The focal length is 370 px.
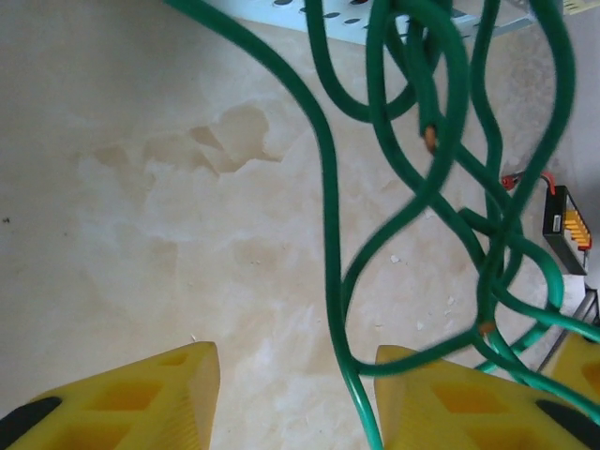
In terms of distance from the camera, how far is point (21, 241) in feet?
0.354

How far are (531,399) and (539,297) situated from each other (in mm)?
433

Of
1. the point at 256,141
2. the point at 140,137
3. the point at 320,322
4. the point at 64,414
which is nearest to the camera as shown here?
the point at 64,414

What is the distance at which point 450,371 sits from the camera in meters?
0.075

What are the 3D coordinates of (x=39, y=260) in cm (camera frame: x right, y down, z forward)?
(-7.7, 1.0, 11.1)

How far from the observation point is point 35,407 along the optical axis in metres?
0.061

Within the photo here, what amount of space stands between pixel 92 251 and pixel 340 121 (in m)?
0.140

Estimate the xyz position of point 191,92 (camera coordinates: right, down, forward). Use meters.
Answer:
(-0.040, -0.054, 0.145)

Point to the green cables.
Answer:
(330, 244)

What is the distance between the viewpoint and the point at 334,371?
0.194 m

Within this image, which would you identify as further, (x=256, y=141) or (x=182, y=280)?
(x=256, y=141)

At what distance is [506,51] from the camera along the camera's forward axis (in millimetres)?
374

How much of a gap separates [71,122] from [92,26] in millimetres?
34

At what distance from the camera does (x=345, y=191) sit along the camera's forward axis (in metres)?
0.204

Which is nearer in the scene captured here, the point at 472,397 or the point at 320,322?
the point at 472,397

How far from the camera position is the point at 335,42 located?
0.201 m

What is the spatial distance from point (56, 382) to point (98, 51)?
0.108 meters

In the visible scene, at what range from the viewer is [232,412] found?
15.3cm
